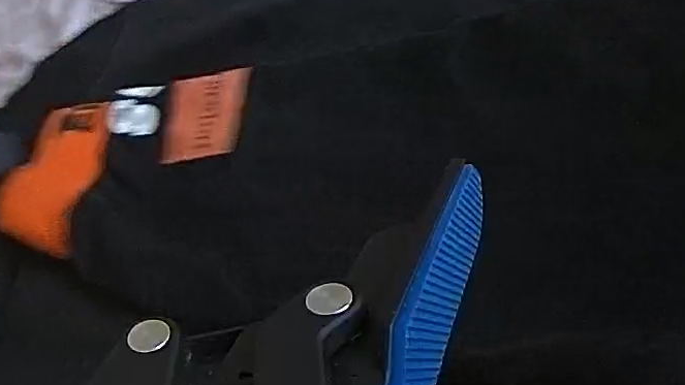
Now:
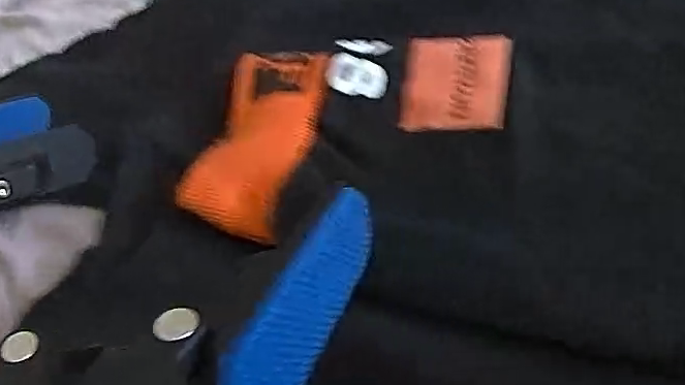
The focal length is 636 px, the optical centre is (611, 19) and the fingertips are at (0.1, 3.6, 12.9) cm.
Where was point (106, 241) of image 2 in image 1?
out of view
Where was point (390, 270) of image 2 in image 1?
[157, 297]
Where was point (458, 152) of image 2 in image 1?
[203, 178]
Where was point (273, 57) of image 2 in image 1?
[76, 109]
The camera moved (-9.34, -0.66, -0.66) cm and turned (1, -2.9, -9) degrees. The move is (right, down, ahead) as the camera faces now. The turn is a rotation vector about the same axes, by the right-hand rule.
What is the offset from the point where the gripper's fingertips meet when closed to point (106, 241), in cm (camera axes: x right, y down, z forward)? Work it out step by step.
Match in image 1: out of view, so can't triangulate
Estimated depth ≈ 18.9 cm
Right of the camera ≈ -20.9 cm
Down from the camera ≈ 9.2 cm
Offset = (right, down, depth) - fingertips = (-20.9, 9.2, 18.9) - (0.1, 3.6, 12.9) = (-21.0, 5.6, 6.0) cm
Between the fingers? no
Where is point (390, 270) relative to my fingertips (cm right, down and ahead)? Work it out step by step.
Match in image 1: (157, 297)
Lens distortion: too large to triangulate
Estimated depth ≈ 18.1 cm
Right of the camera ≈ -7.0 cm
Down from the camera ≈ 8.0 cm
Offset = (right, down, depth) - fingertips = (-7.0, 8.0, 18.1) - (0.1, 3.6, 12.9) = (-7.1, 4.4, 5.2) cm
Between the fingers? no
